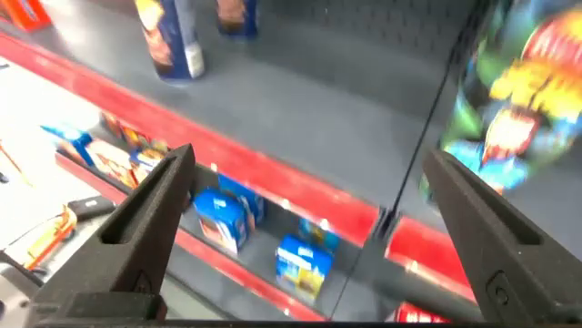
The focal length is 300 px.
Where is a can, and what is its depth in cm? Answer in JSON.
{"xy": [166, 15], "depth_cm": 31.1}
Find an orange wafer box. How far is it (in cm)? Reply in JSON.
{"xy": [31, 18], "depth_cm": 45.1}
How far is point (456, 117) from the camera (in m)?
0.223
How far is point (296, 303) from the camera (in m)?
0.571
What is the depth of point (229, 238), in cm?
56.7
